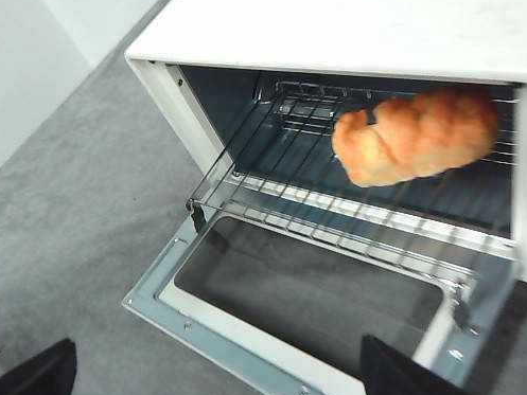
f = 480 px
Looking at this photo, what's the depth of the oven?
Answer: approximately 45.3 cm
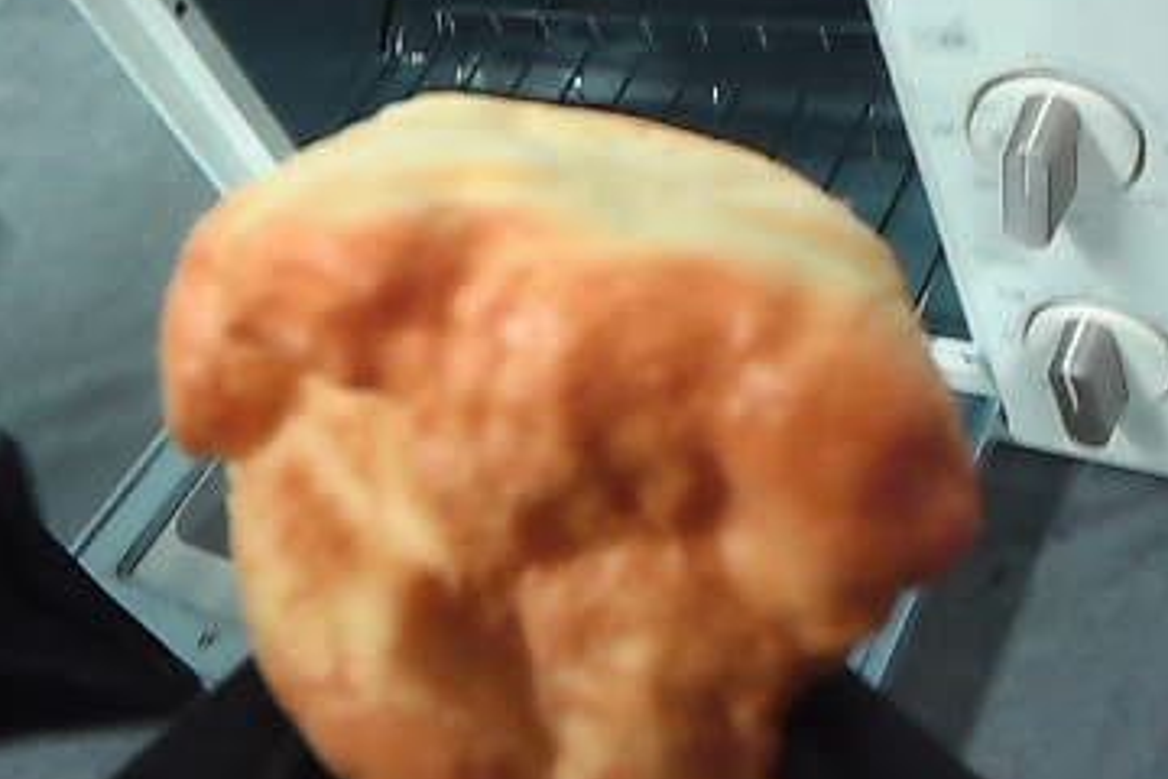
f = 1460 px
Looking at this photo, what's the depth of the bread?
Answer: approximately 7.7 cm
